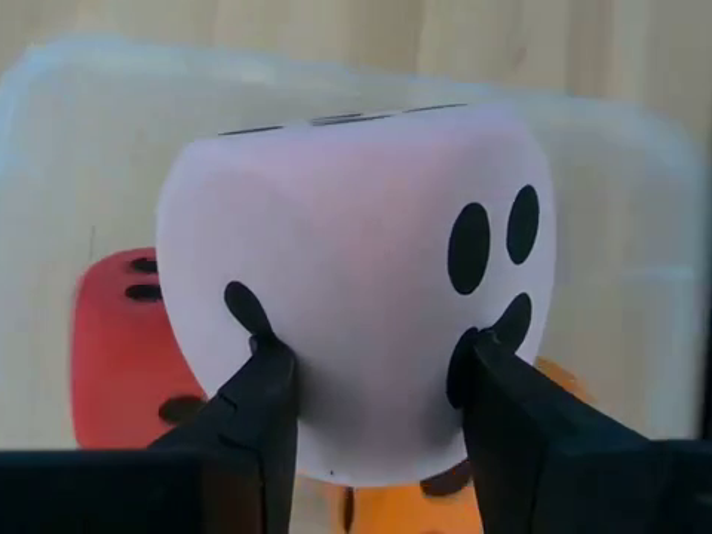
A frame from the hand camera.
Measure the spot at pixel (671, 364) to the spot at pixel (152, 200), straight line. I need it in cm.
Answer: 35.5 centimetres
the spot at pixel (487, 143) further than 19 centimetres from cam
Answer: no
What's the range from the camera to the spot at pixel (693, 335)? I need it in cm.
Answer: 31.8 centimetres
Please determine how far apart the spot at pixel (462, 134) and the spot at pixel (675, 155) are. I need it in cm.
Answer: 29.9 centimetres
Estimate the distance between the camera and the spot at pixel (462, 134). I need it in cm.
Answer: 9.4 centimetres
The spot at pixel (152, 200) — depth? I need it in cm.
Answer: 31.9 centimetres
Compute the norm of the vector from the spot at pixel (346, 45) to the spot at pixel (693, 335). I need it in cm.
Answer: 29.4 centimetres
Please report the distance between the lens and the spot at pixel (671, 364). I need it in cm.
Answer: 31.7 centimetres
